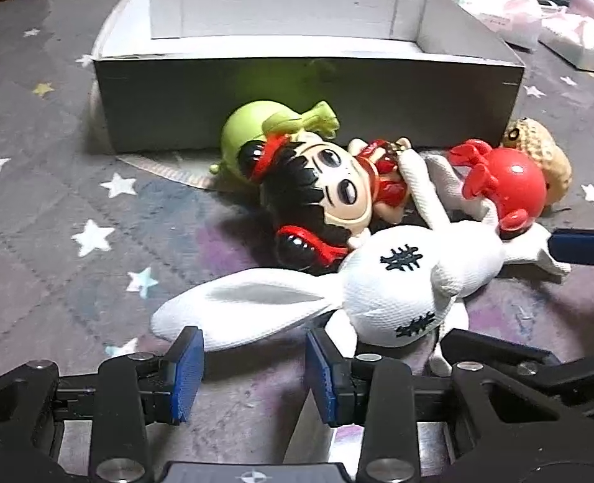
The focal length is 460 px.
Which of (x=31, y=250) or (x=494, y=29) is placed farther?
(x=494, y=29)

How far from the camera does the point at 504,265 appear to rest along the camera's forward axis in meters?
0.252

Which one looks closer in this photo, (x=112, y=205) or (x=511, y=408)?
(x=511, y=408)

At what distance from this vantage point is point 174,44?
40.3 centimetres

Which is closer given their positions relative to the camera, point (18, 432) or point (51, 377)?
point (18, 432)

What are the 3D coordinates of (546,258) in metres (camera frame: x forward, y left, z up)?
(0.239, -0.144, -0.010)

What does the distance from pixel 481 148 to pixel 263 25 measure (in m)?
0.263

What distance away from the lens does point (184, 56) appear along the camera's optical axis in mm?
242

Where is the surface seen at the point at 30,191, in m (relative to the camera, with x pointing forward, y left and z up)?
(0.261, 0.170, 0.032)

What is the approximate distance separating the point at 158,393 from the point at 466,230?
0.171 meters

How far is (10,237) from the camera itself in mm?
235

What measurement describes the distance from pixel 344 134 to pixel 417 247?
132 millimetres

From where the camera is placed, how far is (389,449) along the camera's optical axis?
2.69 inches

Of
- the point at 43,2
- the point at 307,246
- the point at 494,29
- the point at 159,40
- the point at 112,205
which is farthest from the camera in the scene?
the point at 43,2

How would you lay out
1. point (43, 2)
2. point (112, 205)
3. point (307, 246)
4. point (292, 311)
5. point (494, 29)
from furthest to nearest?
point (43, 2) → point (494, 29) → point (112, 205) → point (307, 246) → point (292, 311)

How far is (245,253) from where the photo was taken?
9.54 inches

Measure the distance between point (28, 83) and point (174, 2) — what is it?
0.517ft

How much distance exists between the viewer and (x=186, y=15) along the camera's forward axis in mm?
394

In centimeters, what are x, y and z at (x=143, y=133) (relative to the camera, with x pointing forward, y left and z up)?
(27.9, 9.7, 6.9)

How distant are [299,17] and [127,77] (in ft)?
0.753

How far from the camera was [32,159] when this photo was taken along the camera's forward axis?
0.282m

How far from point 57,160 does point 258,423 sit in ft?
0.728

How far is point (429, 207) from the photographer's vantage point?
0.217 meters
